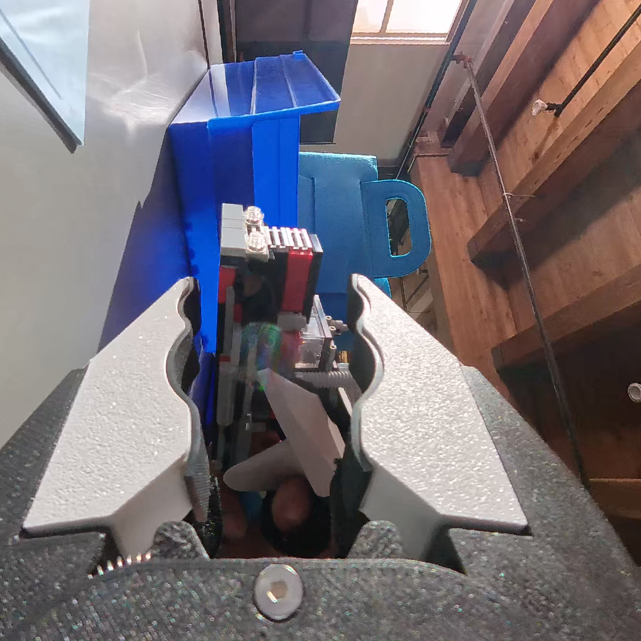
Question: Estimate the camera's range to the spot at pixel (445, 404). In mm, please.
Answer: Estimated at 85 millimetres.

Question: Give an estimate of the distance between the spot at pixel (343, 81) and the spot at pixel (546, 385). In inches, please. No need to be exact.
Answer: Just about 144 inches.

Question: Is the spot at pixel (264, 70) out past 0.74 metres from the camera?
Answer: Nope.

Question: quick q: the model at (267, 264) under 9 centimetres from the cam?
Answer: Nope.

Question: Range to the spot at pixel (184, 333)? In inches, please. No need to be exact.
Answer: Roughly 4 inches.

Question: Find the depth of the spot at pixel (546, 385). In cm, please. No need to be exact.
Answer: About 392 centimetres.

